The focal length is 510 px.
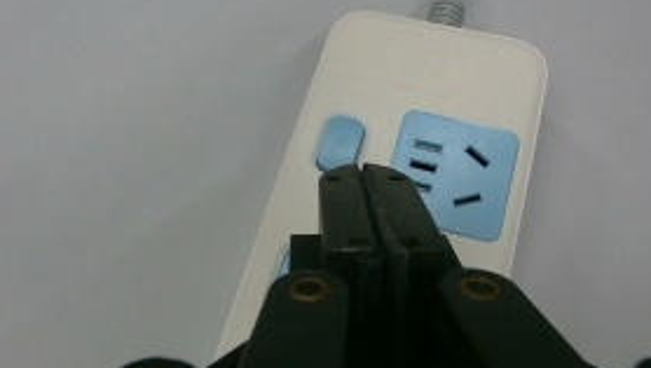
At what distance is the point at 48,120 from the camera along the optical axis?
0.663ft

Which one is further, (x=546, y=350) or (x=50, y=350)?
(x=50, y=350)

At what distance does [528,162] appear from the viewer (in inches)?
5.77

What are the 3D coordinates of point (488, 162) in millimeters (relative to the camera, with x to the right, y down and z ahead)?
(47, -6, 147)

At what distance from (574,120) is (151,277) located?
16.0 cm

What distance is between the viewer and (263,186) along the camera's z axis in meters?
0.183

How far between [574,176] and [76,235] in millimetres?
178

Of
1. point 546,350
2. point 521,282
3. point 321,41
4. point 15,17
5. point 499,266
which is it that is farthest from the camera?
point 15,17

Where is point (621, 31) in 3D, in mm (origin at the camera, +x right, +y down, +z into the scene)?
(113, -58, 192)

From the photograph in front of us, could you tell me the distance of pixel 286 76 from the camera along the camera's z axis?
7.79 inches

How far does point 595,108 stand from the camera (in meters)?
0.182

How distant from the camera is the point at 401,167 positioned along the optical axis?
5.87 inches

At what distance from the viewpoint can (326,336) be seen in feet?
0.206

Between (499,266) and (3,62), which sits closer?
(499,266)

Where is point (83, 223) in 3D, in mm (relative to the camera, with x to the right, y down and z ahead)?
(-89, 15, 185)

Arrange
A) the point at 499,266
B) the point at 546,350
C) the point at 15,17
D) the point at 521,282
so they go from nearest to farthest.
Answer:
the point at 546,350, the point at 499,266, the point at 521,282, the point at 15,17

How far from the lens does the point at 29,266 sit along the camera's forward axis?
0.596ft

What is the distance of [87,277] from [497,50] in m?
0.158

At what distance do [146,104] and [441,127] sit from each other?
4.62 inches

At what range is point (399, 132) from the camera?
0.153 meters

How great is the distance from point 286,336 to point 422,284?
25 millimetres

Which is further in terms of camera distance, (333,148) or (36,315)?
(36,315)

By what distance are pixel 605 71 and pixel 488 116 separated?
0.068m
